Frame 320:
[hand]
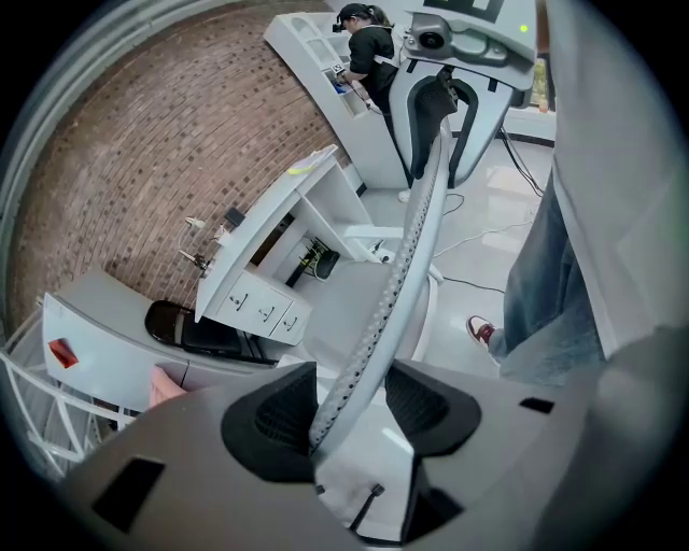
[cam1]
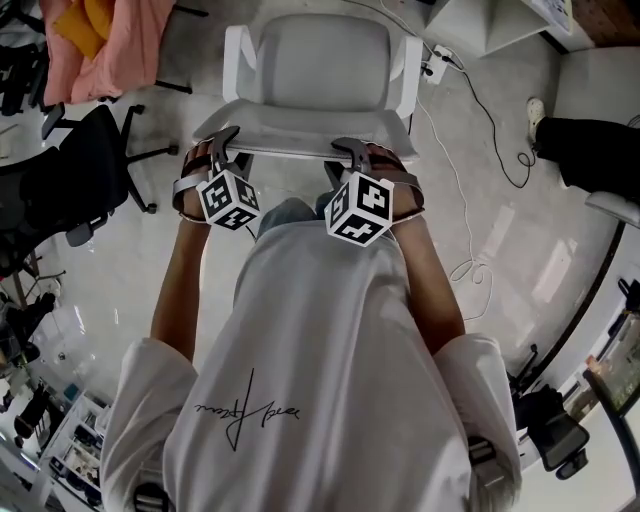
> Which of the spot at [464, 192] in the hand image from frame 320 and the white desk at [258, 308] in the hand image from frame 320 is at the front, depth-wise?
The white desk at [258, 308] in the hand image from frame 320
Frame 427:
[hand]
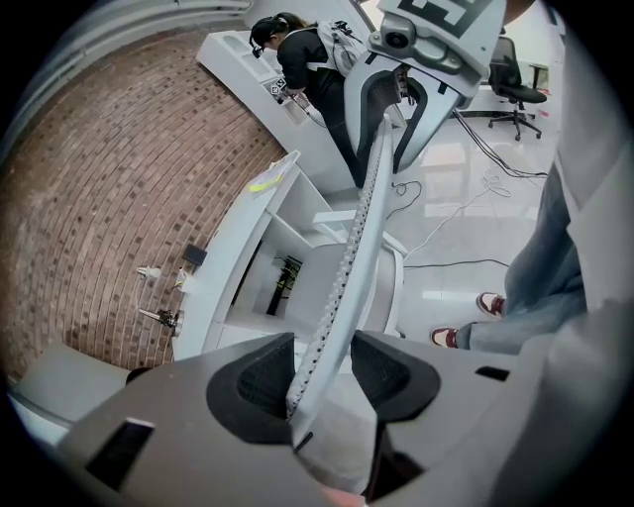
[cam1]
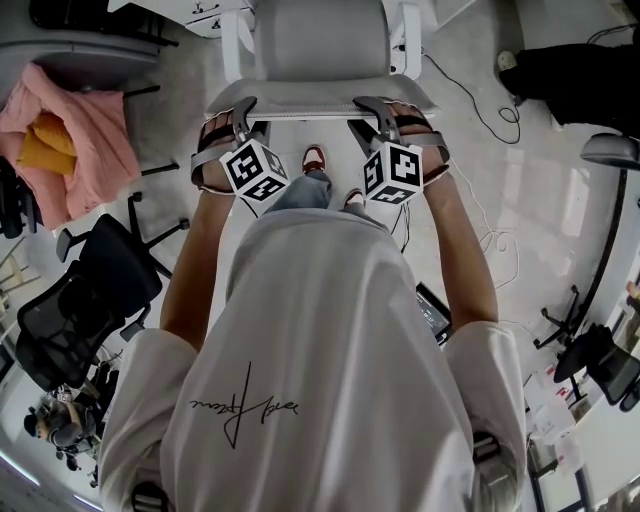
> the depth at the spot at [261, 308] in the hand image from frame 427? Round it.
Roughly 111 cm
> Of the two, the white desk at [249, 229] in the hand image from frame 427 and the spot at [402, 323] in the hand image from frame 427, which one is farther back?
The spot at [402, 323] in the hand image from frame 427
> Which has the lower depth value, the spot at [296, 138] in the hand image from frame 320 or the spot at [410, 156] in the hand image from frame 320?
The spot at [410, 156] in the hand image from frame 320
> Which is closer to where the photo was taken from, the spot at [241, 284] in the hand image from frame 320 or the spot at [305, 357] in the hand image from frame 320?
The spot at [241, 284] in the hand image from frame 320
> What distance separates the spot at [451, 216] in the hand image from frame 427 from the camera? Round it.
Roughly 77 cm
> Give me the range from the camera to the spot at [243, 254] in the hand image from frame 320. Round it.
Roughly 71 cm
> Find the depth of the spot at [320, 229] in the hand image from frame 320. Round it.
Roughly 114 cm
